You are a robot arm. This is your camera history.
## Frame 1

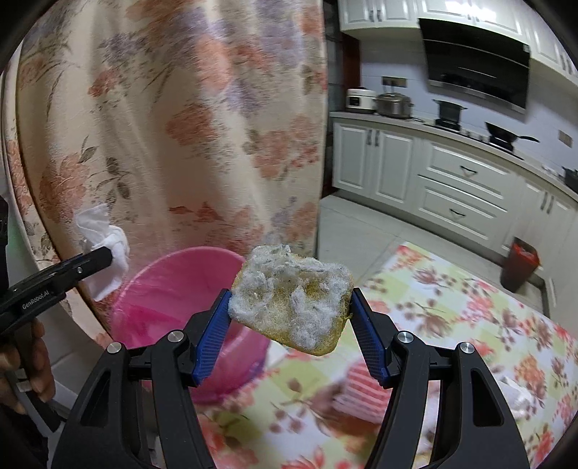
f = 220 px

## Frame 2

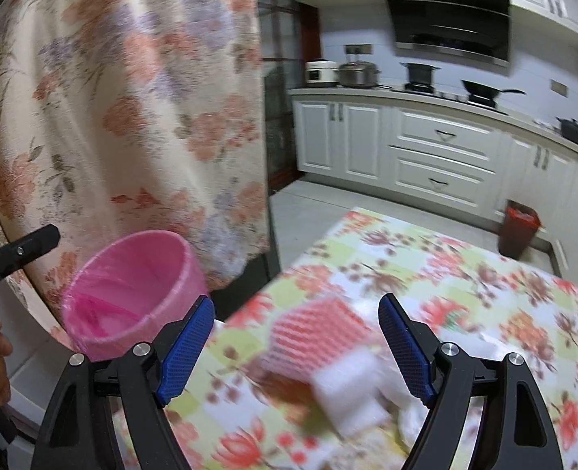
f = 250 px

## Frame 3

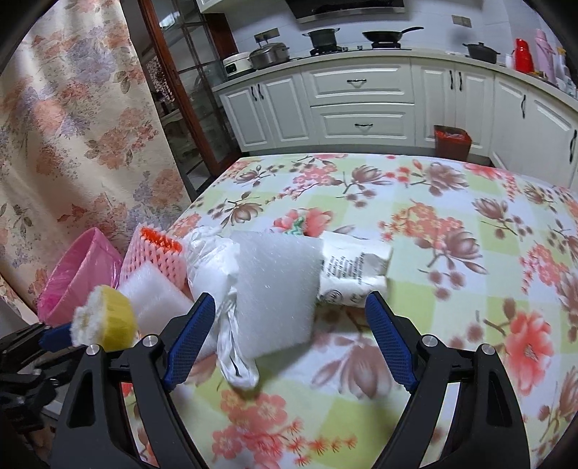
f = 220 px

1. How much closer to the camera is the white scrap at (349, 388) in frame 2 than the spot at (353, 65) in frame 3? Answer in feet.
2.9 feet.
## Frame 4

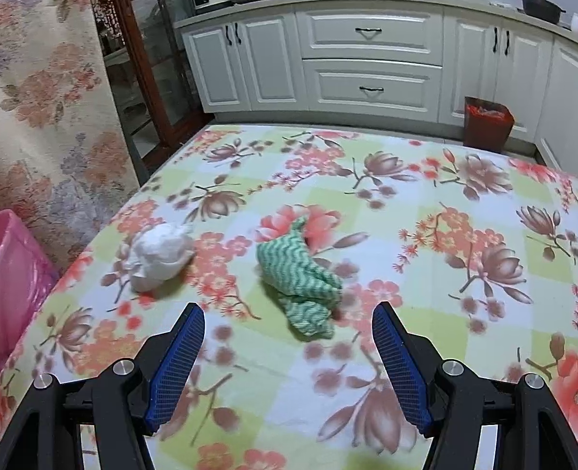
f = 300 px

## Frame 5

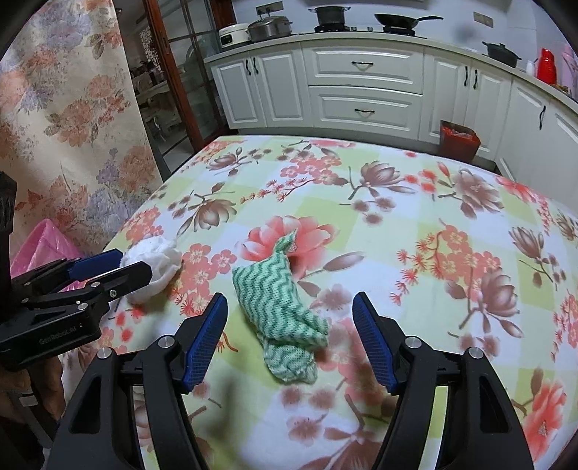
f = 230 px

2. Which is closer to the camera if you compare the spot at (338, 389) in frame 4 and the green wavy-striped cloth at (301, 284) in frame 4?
The spot at (338, 389) in frame 4.
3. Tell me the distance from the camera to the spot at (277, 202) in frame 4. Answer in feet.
1.0 feet.
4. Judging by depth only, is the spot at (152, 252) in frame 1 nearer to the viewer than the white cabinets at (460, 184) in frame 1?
Yes.
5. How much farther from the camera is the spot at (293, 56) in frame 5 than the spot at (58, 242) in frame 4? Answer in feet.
2.3 feet.
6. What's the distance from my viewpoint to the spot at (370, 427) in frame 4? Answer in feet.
0.5 feet.
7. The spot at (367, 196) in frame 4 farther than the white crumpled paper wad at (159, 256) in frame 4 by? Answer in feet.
0.2 feet.
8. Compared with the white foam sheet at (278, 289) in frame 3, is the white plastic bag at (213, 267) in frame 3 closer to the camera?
No.
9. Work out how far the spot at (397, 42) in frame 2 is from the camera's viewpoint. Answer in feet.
4.5 feet.
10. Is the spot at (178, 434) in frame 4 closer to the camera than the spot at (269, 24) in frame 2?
Yes.
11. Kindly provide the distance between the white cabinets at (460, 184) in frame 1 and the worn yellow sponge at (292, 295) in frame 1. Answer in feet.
5.3 feet.
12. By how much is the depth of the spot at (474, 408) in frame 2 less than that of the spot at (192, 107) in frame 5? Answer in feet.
4.8 feet.
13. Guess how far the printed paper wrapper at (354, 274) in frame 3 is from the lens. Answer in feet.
0.5 feet.
